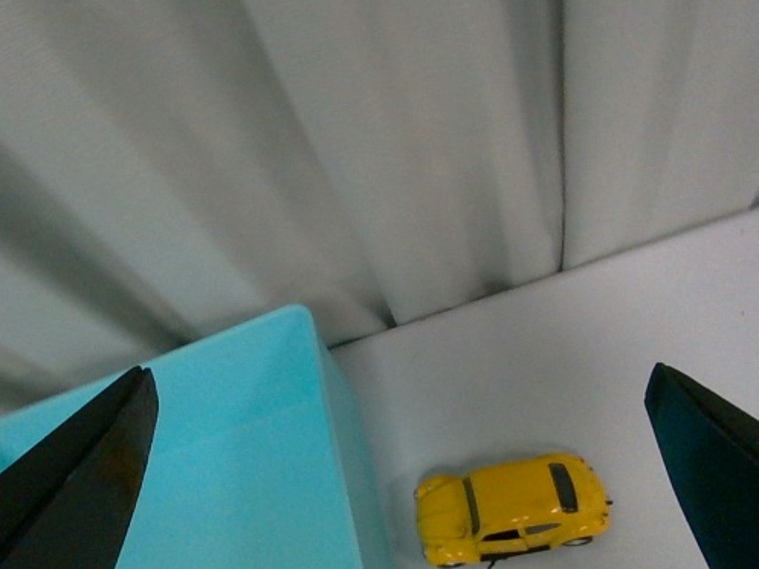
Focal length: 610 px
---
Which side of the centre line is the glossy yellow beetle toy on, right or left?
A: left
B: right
B
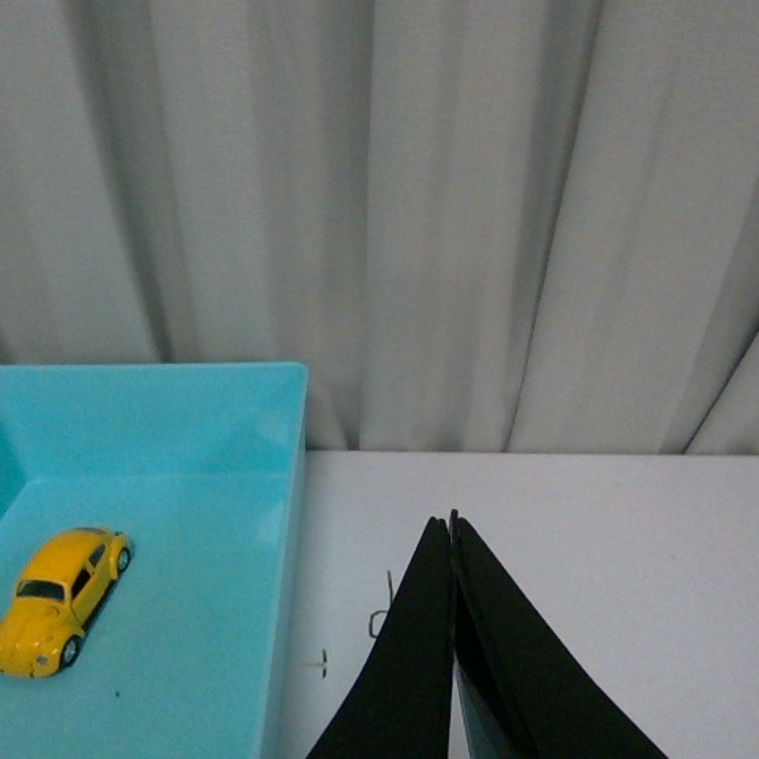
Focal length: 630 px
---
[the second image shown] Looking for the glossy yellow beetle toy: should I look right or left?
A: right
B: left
B
